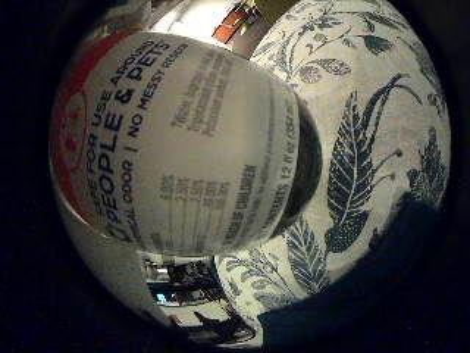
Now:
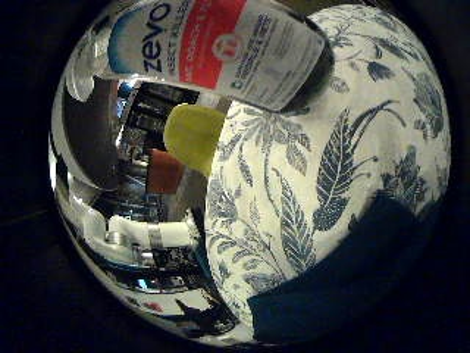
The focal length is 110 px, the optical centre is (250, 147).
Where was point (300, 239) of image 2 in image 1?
[310, 262]
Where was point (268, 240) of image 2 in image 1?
[274, 262]
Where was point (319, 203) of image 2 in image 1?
[332, 221]
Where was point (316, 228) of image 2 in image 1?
[329, 250]
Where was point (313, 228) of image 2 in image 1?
[326, 251]
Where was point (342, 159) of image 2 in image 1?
[358, 161]
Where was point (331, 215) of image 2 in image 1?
[347, 234]
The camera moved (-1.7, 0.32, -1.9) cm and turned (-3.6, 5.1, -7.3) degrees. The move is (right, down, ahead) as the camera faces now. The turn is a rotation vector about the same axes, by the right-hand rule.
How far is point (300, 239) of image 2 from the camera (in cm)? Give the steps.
Match in image 1: (310, 262)
Lens distortion: too large to triangulate
Estimated depth: about 8.0 cm
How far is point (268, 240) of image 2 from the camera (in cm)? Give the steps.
Match in image 1: (274, 262)
Lens distortion: too large to triangulate
Estimated depth: about 9.9 cm
